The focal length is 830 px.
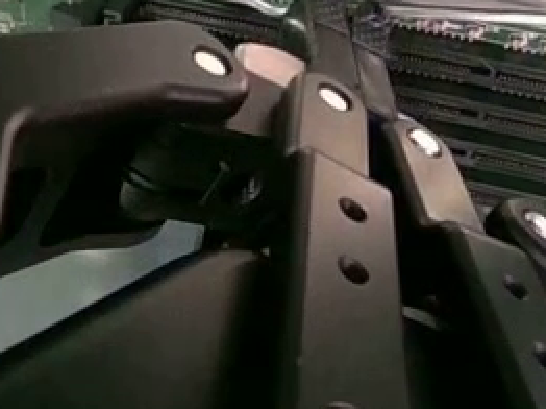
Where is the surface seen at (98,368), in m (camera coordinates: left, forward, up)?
(0.014, 0.070, -0.013)

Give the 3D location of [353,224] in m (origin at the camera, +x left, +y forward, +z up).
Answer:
(-0.009, 0.091, -0.002)

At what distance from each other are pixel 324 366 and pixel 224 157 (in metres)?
0.04

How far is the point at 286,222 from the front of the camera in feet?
0.30

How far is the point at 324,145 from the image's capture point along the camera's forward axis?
104 mm

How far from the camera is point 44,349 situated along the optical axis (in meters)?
0.07

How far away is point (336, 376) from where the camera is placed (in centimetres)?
7.1

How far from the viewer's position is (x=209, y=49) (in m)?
0.11

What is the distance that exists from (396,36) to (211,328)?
9.4 centimetres

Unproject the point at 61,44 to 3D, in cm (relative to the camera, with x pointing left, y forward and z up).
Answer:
(2.5, 9.6, 1.9)

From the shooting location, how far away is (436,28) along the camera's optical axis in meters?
0.15

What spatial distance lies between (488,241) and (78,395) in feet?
0.18

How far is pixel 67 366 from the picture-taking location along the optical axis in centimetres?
6.9

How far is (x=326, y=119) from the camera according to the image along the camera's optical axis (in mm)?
109

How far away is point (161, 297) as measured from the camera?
8.0cm
